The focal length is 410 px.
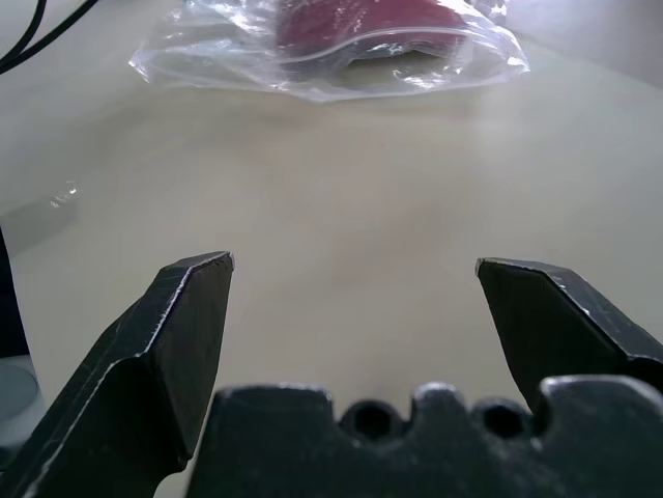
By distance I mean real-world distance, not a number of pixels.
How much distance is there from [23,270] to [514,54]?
0.356 meters

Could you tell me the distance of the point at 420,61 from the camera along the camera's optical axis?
301 mm

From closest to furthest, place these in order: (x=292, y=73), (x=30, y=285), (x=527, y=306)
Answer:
1. (x=527, y=306)
2. (x=30, y=285)
3. (x=292, y=73)

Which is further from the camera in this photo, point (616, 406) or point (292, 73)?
point (292, 73)

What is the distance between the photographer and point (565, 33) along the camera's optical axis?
30.8 cm

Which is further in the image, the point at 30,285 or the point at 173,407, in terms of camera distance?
the point at 30,285

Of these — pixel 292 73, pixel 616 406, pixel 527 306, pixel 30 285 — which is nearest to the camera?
pixel 616 406

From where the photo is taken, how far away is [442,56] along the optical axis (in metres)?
0.300

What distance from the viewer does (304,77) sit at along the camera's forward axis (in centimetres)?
30.5

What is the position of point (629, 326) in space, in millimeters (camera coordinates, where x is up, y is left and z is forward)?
(-12, -46, 62)

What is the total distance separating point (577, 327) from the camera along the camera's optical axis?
6.5cm

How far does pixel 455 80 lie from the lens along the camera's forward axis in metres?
0.285

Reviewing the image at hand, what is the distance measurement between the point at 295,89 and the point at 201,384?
265 mm

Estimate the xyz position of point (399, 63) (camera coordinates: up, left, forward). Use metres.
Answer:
(0.137, -0.054, 0.303)

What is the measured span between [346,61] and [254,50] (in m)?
0.078

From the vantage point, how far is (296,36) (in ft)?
1.017

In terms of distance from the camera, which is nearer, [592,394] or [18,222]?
[592,394]

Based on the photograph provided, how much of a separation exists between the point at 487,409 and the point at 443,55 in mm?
304

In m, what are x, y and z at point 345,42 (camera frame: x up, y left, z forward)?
(0.150, -0.014, 0.295)

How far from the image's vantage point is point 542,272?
0.247 feet

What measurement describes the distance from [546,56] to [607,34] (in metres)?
0.055

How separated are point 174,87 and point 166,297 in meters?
0.307

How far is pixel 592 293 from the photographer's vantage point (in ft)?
0.225
